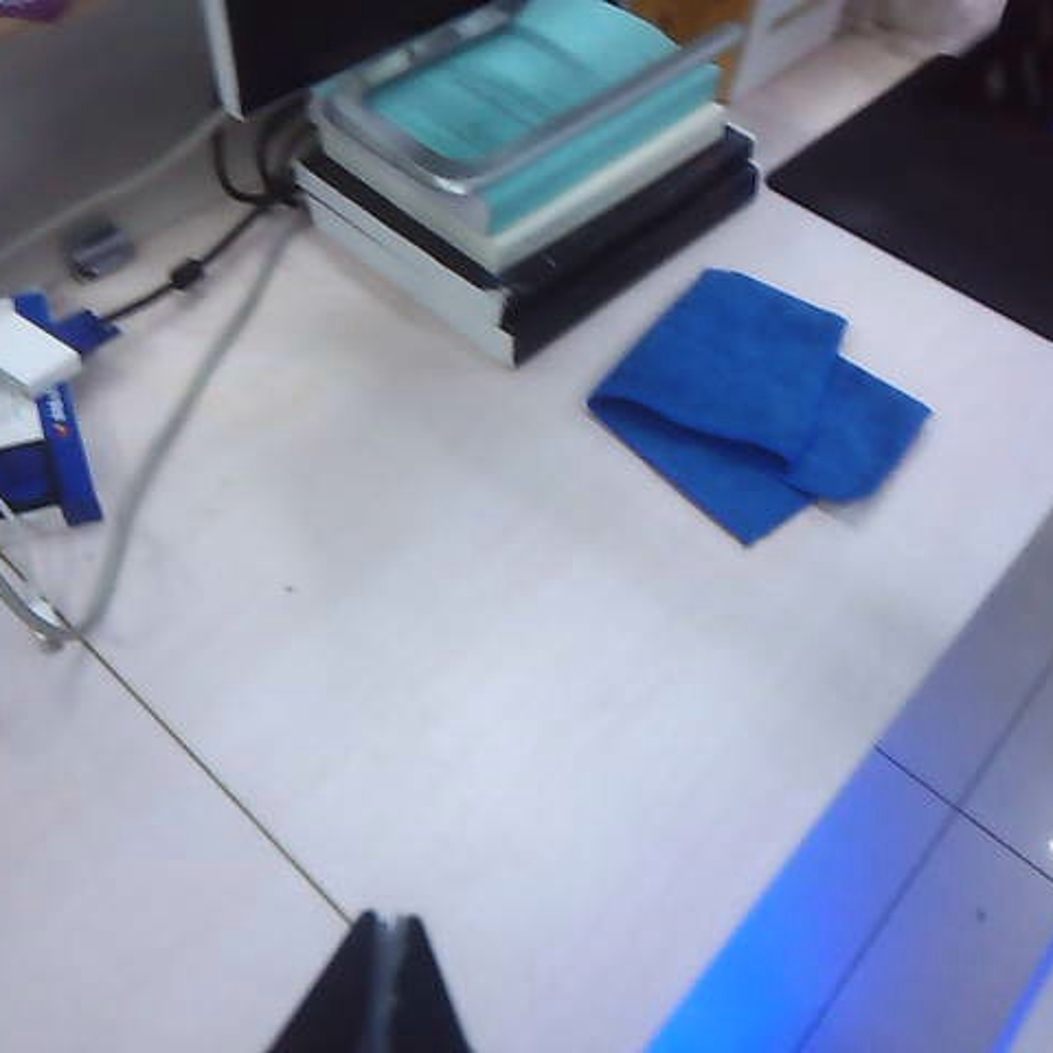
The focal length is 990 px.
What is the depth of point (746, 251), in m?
0.783
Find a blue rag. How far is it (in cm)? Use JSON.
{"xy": [738, 395], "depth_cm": 66.5}
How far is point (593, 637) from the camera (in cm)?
56.3
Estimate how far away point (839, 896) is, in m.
1.268
